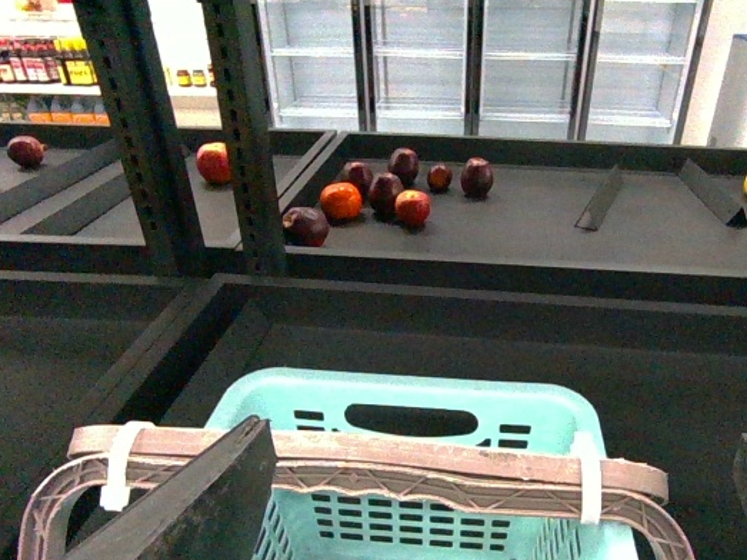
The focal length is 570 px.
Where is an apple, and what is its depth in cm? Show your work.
Location: (413, 206)
Edges: (413, 190), (413, 227)
Span in pixels = 227 - 190 = 37 px
Physical span ~ 7.8 cm
Depth = focal length * physical span / span in pixels = 570 * 7.8 / 37 = 120.2 cm
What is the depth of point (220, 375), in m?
0.731
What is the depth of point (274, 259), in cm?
85.5
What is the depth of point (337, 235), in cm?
119.0
